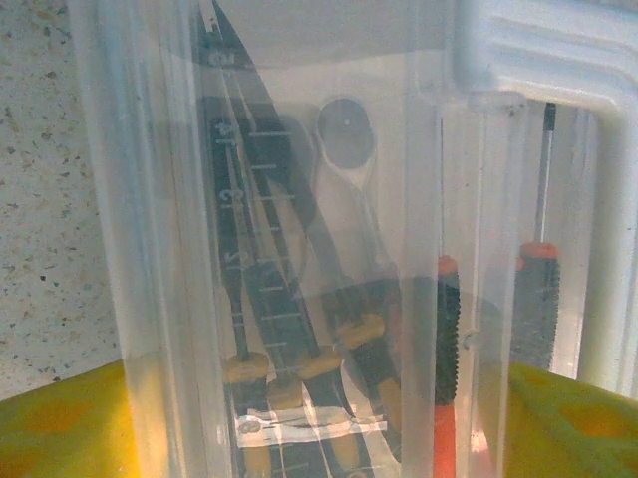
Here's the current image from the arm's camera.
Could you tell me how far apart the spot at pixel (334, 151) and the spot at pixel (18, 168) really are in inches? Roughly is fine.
5 inches

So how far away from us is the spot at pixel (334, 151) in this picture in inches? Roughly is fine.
4 inches

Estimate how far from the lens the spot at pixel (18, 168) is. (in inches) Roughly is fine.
6 inches

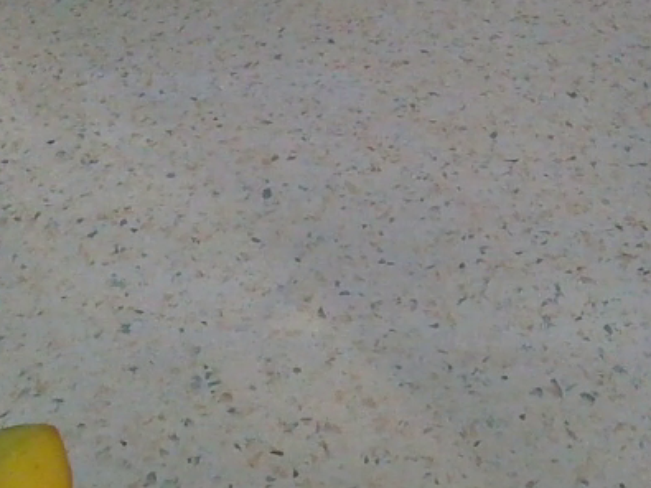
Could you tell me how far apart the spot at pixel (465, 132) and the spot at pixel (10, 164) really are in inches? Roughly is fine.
7 inches

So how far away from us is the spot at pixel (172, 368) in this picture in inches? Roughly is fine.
8 inches

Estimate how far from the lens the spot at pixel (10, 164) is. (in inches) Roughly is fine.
10 inches

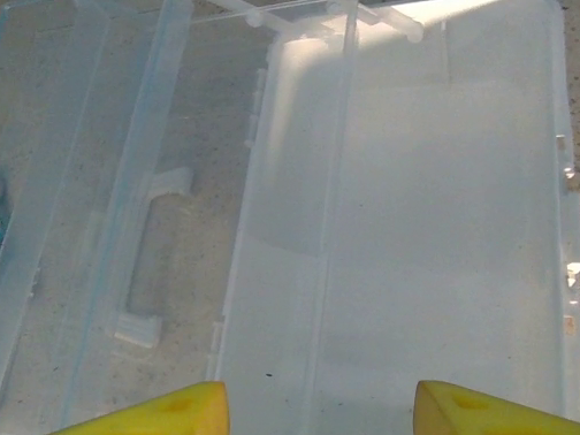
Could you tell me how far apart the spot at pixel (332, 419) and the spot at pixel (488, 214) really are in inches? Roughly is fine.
6 inches

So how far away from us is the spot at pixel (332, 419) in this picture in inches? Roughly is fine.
10 inches

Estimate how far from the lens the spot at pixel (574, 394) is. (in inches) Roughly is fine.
8 inches

